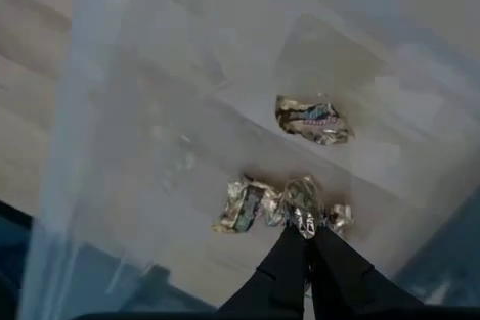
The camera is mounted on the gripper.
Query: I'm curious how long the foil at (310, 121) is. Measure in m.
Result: 0.045 m.
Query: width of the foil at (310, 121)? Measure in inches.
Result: 0.9 in.
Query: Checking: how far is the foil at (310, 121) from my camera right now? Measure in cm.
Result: 20.5 cm.
